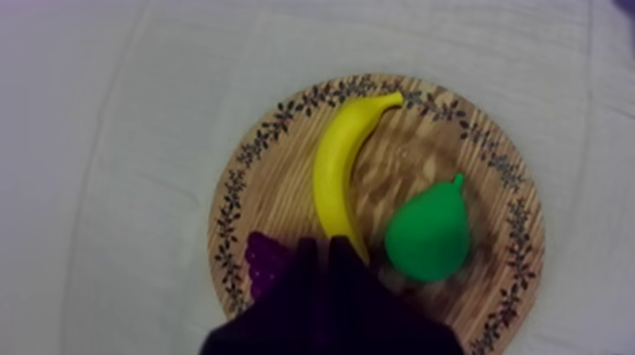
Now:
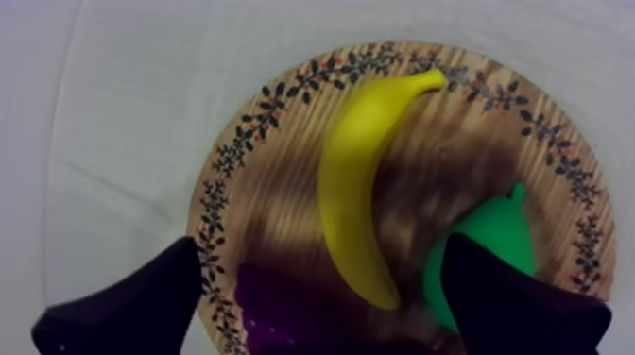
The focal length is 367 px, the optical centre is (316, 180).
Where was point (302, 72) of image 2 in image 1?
[307, 94]
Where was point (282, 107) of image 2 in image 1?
[291, 118]
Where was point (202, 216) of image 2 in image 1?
[225, 196]
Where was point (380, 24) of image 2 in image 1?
[362, 62]
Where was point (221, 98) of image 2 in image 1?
[246, 112]
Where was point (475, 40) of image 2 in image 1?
[429, 73]
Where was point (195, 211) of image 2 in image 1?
[219, 193]
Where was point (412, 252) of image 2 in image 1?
[380, 225]
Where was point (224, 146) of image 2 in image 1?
[246, 144]
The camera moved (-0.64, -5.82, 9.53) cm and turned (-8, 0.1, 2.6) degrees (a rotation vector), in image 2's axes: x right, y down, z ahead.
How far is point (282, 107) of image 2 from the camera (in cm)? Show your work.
Match in image 1: (291, 118)
Lens distortion: small
Without the rotation = (291, 118) rotated by (8, -0.1, -2.6) degrees = (285, 65)
Parallax in y = 65 - 107 = -42 px
Pixels from centre = 65 - 180 = -115 px
Depth = (focal length * move down - pixels from centre * move ahead) / parallax = (367 * (-5.82) - (-115) * 9.53) / (-42) = (-2135.94 - (-1095.95)) / (-42) = -1039.99 / (-42) = 24.8 cm
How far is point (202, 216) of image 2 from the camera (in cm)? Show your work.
Match in image 1: (225, 196)
Lens distortion: small
Without the rotation = (225, 196) rotated by (8, -0.1, -2.6) degrees = (224, 149)
Parallax in y = 149 - 216 = -67 px
Pixels from centre = 149 - 180 = -31 px
Depth = (focal length * move down - pixels from centre * move ahead) / parallax = (367 * (-5.82) - (-31) * 9.53) / (-67) = (-2135.94 - (-295.43)) / (-67) = -1840.51 / (-67) = 27.5 cm
